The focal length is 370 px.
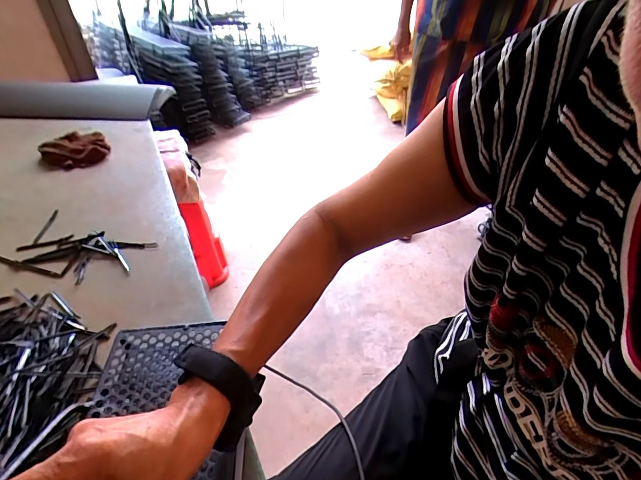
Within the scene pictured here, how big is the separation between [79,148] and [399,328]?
100.7 cm

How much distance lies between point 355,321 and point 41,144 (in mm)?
968

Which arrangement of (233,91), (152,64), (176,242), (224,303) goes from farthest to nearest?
(233,91), (152,64), (224,303), (176,242)

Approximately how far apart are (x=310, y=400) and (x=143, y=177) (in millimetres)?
704

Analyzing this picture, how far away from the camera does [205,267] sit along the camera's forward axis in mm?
1229

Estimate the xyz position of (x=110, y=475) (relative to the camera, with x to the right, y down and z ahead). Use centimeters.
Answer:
(-12.3, 13.8, 21.8)

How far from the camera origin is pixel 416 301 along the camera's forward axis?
129.7 cm

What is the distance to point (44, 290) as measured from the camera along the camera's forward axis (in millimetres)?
582

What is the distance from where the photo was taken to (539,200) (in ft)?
0.716

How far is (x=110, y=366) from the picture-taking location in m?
0.404

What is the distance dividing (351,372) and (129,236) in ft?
2.356

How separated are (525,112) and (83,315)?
1.981ft

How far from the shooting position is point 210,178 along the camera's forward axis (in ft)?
5.292

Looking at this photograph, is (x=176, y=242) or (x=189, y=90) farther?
(x=189, y=90)

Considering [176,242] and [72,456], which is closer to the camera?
[72,456]

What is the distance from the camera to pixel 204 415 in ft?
0.868

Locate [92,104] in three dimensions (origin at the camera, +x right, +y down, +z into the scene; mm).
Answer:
(-642, -382, 1049)

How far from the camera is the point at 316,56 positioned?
2.385 meters

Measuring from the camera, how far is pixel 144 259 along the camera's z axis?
2.097ft

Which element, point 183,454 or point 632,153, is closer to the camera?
point 632,153

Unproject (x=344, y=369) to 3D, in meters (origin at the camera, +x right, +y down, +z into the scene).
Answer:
(0.071, 0.380, 1.093)

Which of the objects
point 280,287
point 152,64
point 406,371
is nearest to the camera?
point 280,287

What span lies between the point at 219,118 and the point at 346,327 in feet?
4.036
